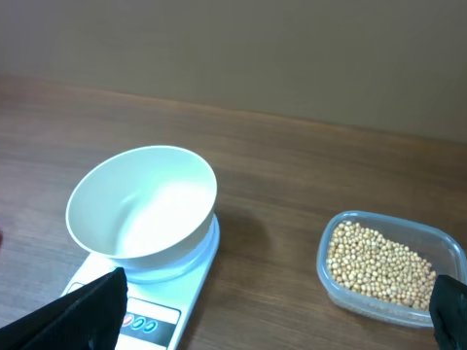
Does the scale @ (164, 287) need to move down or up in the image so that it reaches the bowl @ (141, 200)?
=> up
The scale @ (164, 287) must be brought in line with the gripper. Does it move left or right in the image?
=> right
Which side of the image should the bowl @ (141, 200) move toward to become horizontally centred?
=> right
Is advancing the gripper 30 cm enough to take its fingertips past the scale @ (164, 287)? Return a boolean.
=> true
